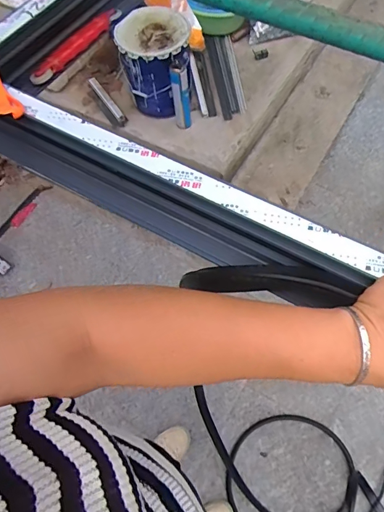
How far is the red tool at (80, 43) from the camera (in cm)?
63.5
